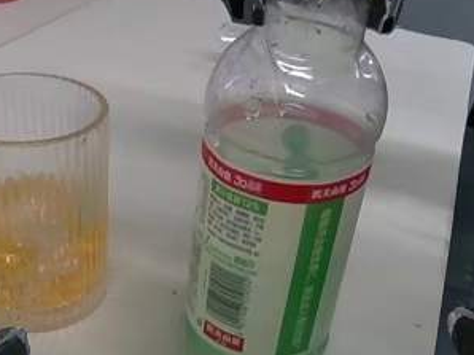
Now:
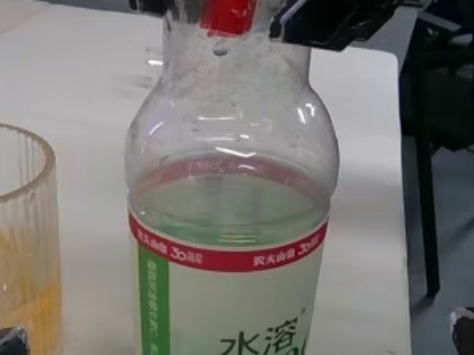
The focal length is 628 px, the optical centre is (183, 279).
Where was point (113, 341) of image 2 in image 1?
[152, 289]
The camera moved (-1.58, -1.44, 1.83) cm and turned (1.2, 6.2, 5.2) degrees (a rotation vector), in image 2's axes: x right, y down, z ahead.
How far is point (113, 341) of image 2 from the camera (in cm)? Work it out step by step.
In image 1: (152, 289)
Lens distortion: small
Without the rotation = (152, 289) rotated by (-1.2, -6.2, -5.2) degrees = (85, 308)
Parallax in y = 308 - 341 = -33 px
Pixels from centre = 308 - 279 = 29 px
Depth = (focal length * move down - pixels from centre * move ahead) / parallax = (628 * (-1.44) - 29 * 1.83) / (-33) = (-904.32 - 53.07) / (-33) = -957.39 / (-33) = 29.0 cm
